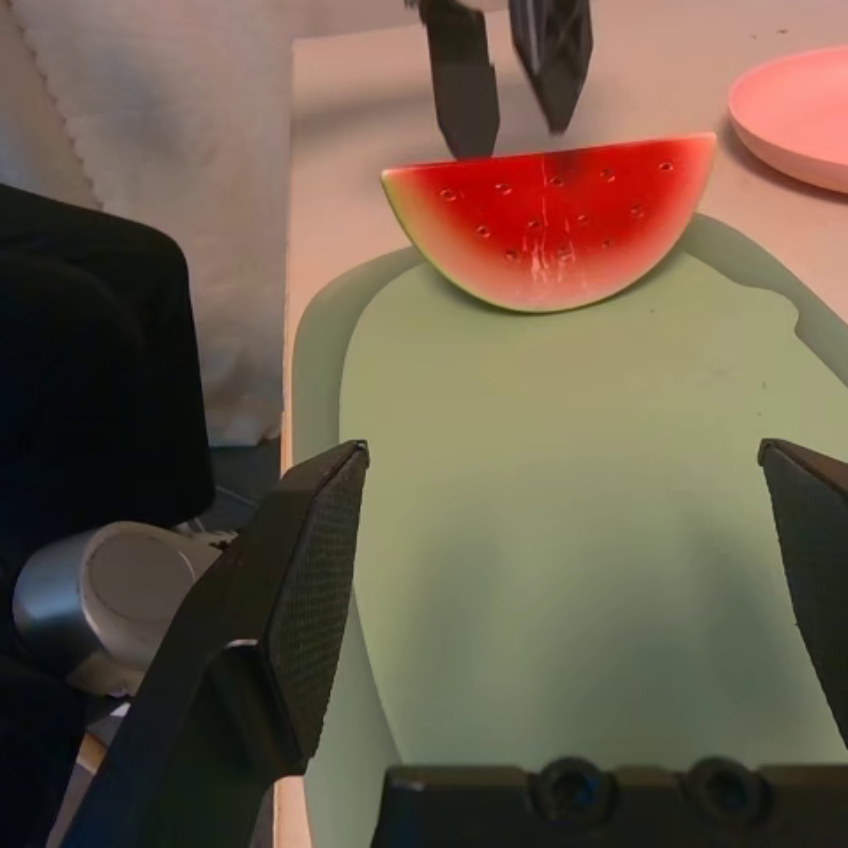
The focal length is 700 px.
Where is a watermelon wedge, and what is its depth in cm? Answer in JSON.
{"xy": [534, 230], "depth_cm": 29.1}
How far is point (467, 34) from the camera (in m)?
0.32
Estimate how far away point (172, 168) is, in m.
0.89
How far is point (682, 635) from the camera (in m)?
0.18
